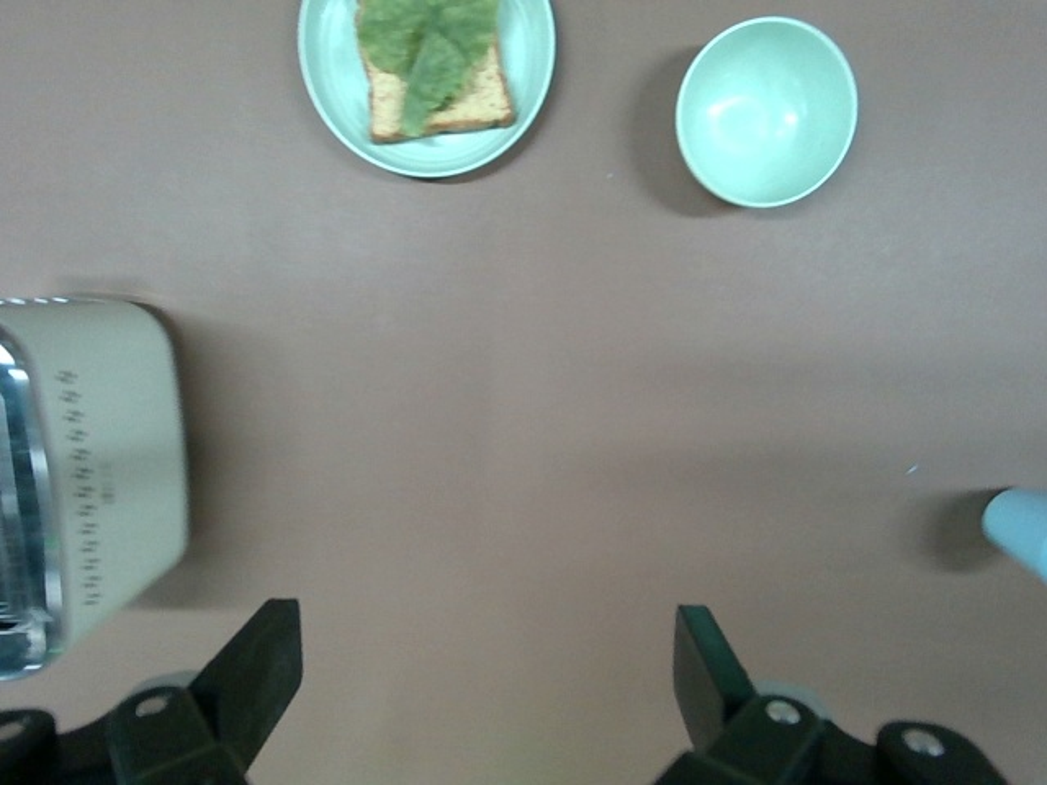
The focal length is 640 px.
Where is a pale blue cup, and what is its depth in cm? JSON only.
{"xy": [769, 94], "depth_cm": 50.5}
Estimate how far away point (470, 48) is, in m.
0.484
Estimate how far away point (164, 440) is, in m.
0.526
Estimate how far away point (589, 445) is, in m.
0.572
